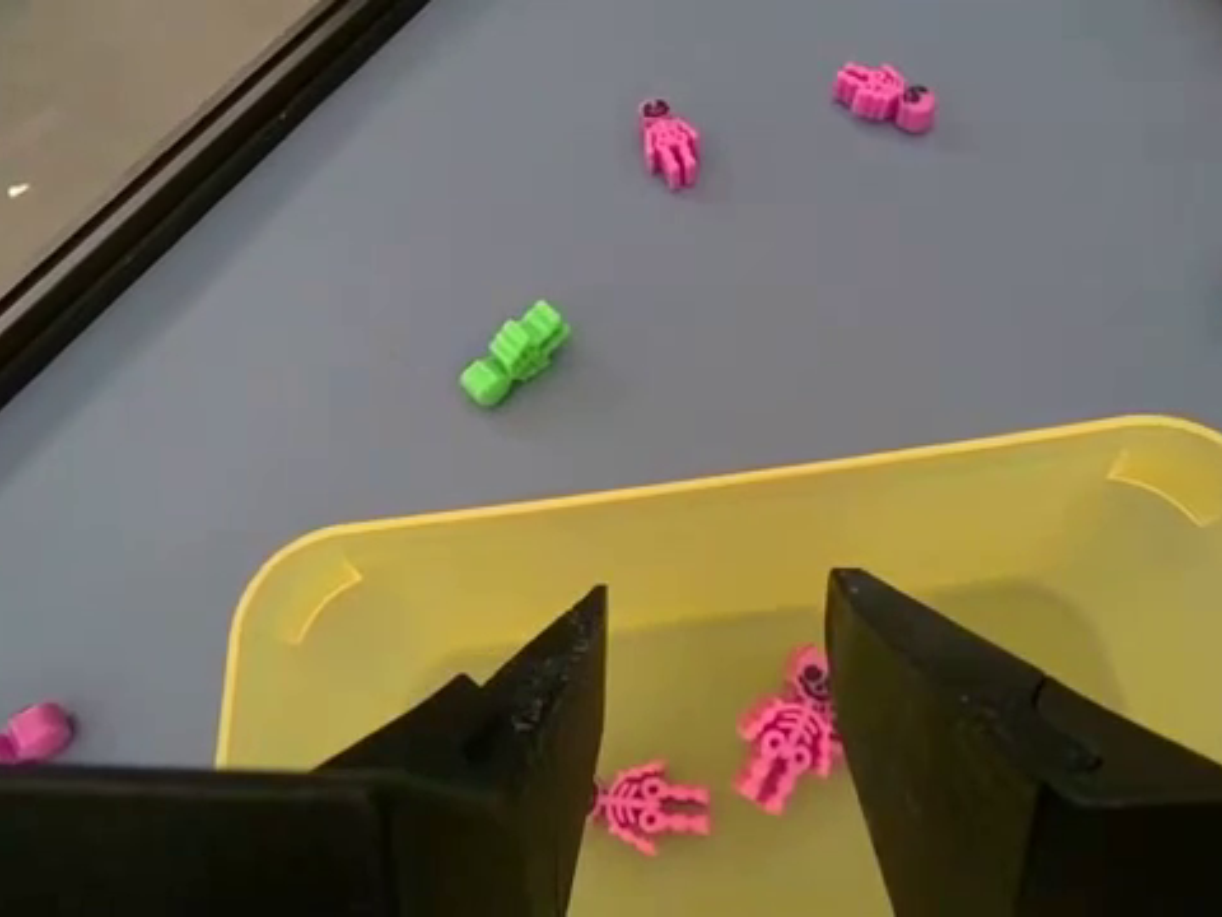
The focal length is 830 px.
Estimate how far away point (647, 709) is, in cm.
19.6
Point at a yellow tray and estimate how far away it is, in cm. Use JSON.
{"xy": [1098, 536], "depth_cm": 17.3}
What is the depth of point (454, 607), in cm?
18.8
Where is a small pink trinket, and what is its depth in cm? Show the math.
Location: (645, 806)
Opposite edges: (605, 826), (702, 787)
Span in pixels = √((702 - 605)² + (826 - 787)²) = 105 px
True span ≈ 2.2 cm
Distance from the camera = focal length · true span / span in pixels = 830 · 2.2 / 105 = 17.4 cm
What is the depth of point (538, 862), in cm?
6.6
